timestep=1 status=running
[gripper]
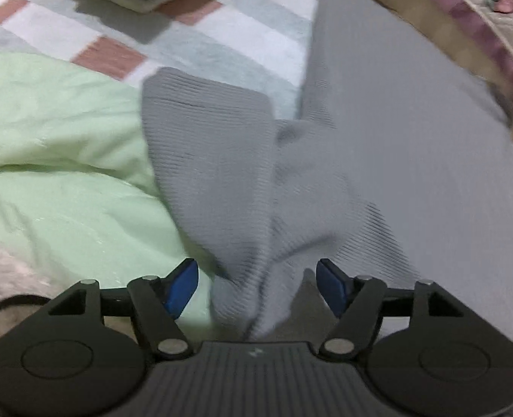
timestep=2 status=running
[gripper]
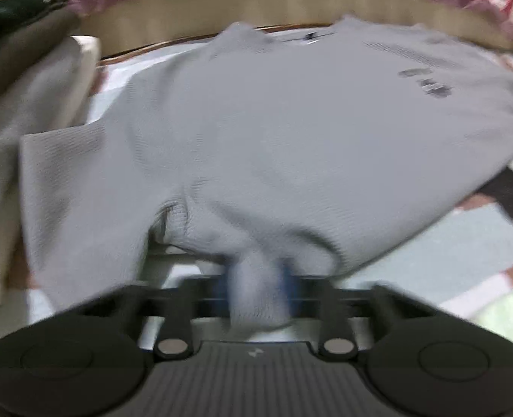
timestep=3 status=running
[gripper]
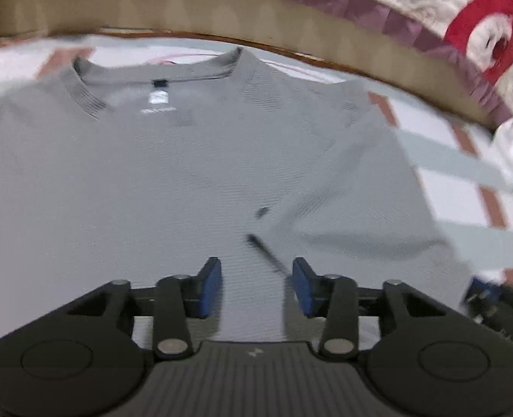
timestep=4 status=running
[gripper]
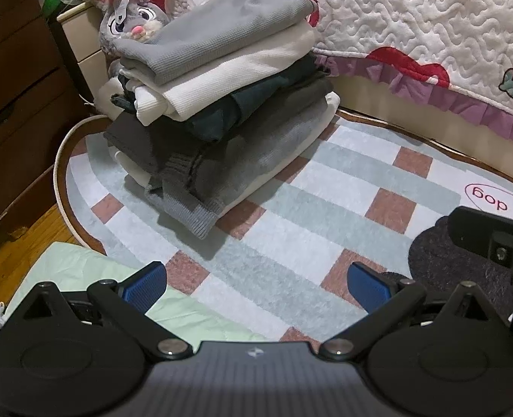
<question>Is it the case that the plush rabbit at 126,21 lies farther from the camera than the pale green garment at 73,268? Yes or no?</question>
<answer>yes</answer>
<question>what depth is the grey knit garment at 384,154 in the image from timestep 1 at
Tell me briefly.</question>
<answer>Roughly 0.277m.</answer>
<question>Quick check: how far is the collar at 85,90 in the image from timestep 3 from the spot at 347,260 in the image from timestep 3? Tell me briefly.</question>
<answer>~0.275m</answer>
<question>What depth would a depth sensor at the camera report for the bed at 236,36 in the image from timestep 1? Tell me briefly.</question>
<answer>Around 0.262m.</answer>
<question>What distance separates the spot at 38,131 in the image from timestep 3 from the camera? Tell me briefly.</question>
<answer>It's about 0.190m away.</answer>
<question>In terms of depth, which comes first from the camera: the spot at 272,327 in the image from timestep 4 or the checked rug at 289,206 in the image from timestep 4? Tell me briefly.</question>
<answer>The spot at 272,327 in the image from timestep 4 is closer to the camera.</answer>
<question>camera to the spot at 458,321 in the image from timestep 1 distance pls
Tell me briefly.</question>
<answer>Somewhere near 0.065m.</answer>
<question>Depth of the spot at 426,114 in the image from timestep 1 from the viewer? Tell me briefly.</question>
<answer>I'd estimate 0.328m.</answer>
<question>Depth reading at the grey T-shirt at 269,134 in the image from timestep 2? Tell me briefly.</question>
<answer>The camera is 0.217m from the grey T-shirt at 269,134 in the image from timestep 2.</answer>
